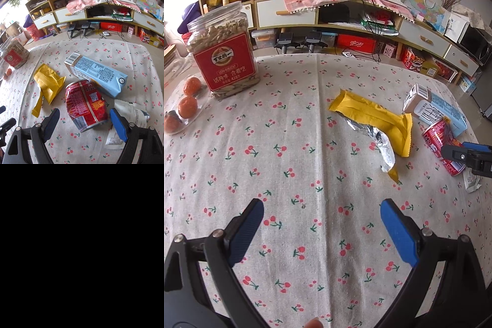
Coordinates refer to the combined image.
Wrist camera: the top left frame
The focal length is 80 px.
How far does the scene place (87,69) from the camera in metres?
0.129

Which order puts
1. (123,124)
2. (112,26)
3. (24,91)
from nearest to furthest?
(123,124), (24,91), (112,26)

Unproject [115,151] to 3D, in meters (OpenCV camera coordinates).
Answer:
(0.064, 0.133, 0.094)

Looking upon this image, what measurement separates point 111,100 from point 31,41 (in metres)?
1.743

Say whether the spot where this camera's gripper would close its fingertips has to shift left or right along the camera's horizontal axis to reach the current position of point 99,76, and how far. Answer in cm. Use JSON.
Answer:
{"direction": "right", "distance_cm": 2.1}

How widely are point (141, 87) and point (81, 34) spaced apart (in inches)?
37.22

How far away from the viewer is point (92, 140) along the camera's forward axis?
0.117 metres

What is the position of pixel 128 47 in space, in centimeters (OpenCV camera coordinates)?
(14.5, -11.2, 19.7)

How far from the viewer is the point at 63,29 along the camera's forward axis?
93.6 cm

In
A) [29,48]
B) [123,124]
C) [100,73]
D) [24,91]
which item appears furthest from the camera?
[29,48]

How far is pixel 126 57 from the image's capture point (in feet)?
0.598

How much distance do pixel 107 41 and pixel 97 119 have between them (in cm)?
23.3

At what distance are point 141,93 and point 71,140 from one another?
18.3cm

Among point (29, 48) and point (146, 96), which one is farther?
point (29, 48)

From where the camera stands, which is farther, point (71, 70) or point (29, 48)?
point (29, 48)

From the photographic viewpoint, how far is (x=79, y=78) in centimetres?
17.4

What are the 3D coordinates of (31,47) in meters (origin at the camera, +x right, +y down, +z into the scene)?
(-0.858, -0.612, 1.029)

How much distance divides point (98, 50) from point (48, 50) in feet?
0.592

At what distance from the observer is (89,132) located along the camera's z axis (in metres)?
0.125

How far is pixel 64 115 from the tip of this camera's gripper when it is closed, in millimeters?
54

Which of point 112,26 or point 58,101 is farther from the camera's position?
point 112,26

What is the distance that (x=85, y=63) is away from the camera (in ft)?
0.443

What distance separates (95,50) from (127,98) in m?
0.156

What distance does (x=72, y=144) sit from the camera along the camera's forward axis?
118 mm

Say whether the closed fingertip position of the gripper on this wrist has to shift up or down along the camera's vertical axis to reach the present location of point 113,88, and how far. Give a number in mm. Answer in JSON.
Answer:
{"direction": "up", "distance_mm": 39}

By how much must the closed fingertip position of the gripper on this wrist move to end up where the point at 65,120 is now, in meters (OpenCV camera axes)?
(-0.041, 0.030, 0.020)

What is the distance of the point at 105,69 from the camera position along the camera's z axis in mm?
122
